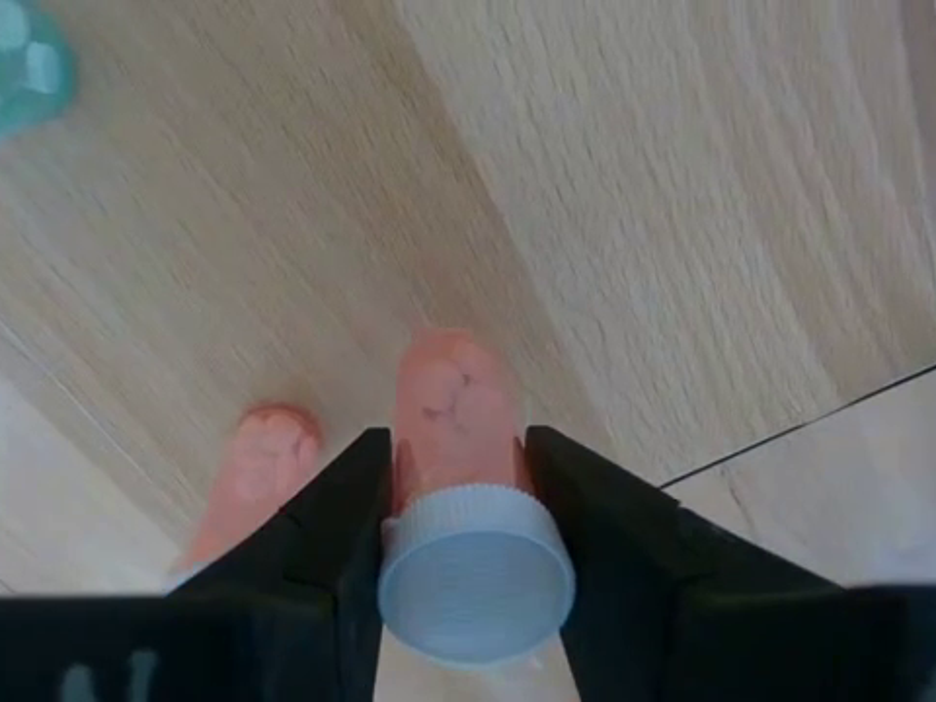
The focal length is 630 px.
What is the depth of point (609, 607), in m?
0.078
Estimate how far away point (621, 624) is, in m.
0.074
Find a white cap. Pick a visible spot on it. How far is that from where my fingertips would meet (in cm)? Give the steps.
Where the fingertips would meet: pixel (469, 455), depth ≈ 10.9 cm
White cap: pixel (478, 576), depth ≈ 7.7 cm
Ahead = object depth − fingertip depth = 7.7 − 10.9 = -3.2 cm
Right of the fingertips ≈ -0.2 cm
Down from the fingertips ≈ 0.9 cm
Distance = √(ahead² + right² + down²) = √((-3.2)² + (-0.2)² + 0.9²) = 3.3 cm
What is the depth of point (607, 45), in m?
0.122
